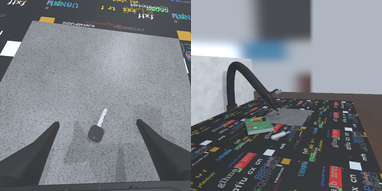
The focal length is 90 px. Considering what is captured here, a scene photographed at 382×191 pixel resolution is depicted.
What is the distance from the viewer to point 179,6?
0.759 ft

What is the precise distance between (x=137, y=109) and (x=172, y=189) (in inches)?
4.33

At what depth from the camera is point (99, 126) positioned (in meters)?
0.139

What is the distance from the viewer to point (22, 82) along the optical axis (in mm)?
159

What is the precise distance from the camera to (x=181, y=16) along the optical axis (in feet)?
0.719

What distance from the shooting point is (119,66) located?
0.172m

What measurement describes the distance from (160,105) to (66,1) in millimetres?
320

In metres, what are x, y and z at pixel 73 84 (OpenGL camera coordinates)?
(-0.037, 0.019, -0.160)

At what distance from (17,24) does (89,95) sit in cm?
22.3

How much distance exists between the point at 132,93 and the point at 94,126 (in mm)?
83

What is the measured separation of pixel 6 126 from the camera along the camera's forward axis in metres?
0.140

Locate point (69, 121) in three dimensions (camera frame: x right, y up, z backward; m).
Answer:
(-0.038, -0.038, -0.143)

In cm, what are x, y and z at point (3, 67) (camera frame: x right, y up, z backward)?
(-16.1, 4.9, -16.7)

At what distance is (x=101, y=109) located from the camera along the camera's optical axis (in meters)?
0.149

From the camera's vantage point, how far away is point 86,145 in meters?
0.135

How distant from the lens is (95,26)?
202mm

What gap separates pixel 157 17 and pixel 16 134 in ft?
1.197
